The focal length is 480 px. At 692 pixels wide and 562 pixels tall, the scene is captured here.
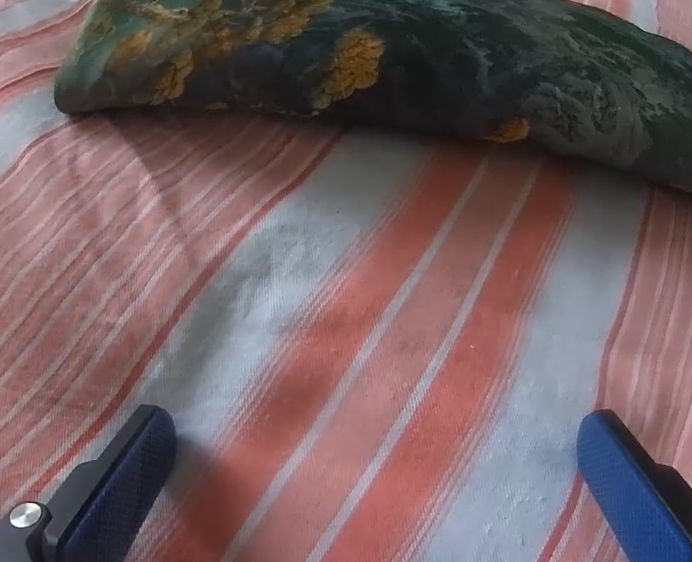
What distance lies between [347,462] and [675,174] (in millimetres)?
148

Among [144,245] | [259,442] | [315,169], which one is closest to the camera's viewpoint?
[259,442]

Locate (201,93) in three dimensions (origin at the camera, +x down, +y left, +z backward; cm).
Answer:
(-6.0, 4.7, -14.3)

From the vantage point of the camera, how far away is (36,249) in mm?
123

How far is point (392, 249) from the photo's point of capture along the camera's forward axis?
142 millimetres

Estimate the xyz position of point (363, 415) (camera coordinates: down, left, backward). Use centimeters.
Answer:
(3.3, -0.4, -11.5)

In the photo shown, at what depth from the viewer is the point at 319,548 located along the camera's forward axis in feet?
0.317

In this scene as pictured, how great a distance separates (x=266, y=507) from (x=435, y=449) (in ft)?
0.140

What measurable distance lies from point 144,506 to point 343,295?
75 millimetres

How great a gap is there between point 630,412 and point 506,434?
42 mm

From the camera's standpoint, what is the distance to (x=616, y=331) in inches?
5.28

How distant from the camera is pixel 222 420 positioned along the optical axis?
4.37 inches

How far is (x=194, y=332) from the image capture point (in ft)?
0.398

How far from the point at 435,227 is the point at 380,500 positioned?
8.3 cm

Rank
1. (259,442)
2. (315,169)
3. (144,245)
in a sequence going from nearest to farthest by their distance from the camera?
(259,442) < (144,245) < (315,169)

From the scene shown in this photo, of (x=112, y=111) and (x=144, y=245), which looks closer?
(x=144, y=245)

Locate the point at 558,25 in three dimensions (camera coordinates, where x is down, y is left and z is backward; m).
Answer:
(-0.119, -0.097, -0.186)

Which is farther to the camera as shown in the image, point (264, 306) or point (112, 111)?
point (112, 111)

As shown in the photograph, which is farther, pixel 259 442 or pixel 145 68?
pixel 145 68

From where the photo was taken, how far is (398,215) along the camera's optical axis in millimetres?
150

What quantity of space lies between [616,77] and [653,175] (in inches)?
1.59

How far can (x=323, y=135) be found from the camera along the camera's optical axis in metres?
0.165

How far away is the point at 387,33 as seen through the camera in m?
0.144
